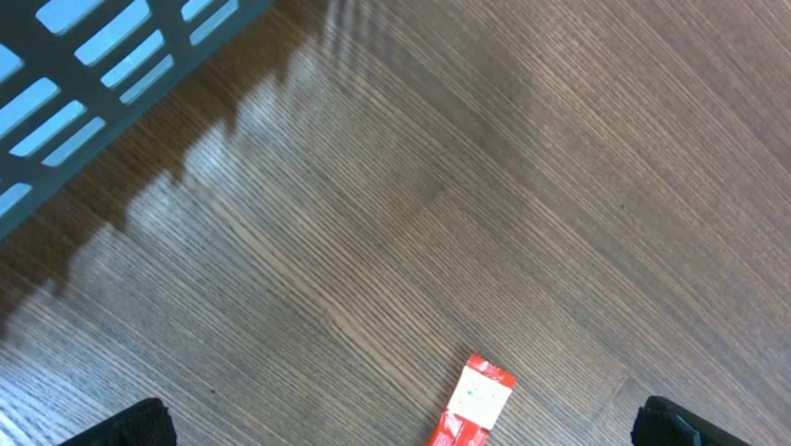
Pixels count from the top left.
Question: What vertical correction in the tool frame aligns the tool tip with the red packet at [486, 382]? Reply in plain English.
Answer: It's 0.101 metres down in the gripper's frame.

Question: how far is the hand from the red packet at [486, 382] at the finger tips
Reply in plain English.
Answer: I'd put it at 0.170 metres.

